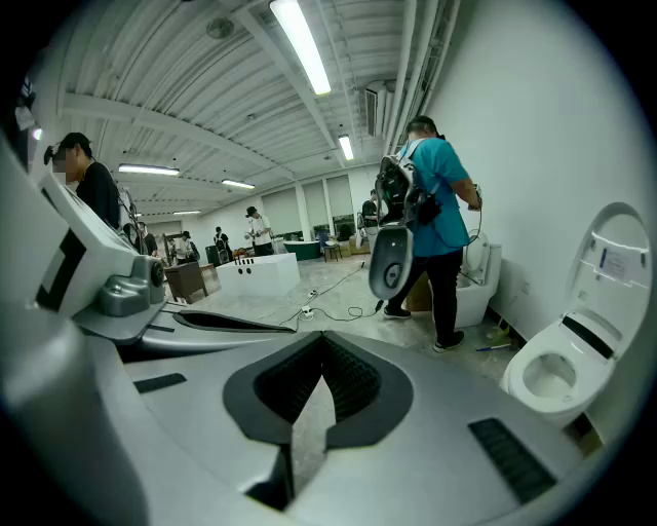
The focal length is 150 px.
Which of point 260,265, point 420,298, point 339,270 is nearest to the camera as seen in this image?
point 420,298

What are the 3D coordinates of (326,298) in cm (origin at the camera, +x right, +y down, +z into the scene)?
(-0.2, 53.8, 203.4)

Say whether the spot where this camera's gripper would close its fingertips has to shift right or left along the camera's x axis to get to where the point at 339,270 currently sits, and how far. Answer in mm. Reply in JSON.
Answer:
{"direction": "right", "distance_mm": 256}

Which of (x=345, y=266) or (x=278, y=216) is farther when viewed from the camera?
(x=278, y=216)

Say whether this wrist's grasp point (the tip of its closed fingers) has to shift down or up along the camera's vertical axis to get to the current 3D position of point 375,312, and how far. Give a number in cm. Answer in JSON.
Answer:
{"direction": "down", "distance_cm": 52.5}

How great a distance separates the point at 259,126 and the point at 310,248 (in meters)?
3.127

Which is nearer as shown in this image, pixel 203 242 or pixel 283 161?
pixel 283 161

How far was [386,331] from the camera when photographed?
1242 millimetres

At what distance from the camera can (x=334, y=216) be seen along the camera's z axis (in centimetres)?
470.3

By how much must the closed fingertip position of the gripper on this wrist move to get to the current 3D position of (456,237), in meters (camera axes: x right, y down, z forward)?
(0.732, -0.167, 0.616)

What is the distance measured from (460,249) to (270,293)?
7.781 feet

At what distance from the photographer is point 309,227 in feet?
15.920

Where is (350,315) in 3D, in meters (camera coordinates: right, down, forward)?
(0.246, 0.606, 1.564)

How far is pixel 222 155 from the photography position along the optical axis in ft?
8.219

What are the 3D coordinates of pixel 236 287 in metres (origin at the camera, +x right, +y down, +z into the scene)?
(-1.589, 0.511, 2.488)

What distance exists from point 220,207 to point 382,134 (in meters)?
5.188

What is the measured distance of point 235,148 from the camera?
2.347 metres

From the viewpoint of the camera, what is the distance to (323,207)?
15.358 feet

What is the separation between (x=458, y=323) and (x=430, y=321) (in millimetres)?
259

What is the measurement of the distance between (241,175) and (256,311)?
3660 millimetres

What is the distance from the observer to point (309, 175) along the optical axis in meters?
4.438

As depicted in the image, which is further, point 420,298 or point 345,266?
point 345,266

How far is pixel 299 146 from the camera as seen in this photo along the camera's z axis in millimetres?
2953

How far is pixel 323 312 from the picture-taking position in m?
1.696

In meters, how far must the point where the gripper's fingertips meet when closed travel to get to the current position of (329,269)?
3.235

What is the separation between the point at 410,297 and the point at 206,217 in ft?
20.650

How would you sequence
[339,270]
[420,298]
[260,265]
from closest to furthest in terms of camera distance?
1. [420,298]
2. [260,265]
3. [339,270]
